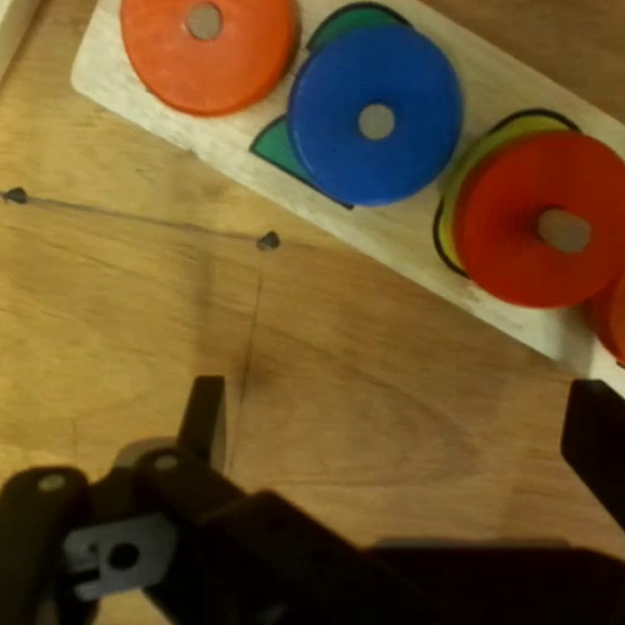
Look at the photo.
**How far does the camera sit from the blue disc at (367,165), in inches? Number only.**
6

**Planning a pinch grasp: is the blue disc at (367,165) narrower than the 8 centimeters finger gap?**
Yes.

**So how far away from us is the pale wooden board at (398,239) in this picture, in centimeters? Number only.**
16

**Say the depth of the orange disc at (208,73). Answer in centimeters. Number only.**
14

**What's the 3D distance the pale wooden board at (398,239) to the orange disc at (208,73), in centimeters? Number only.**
6

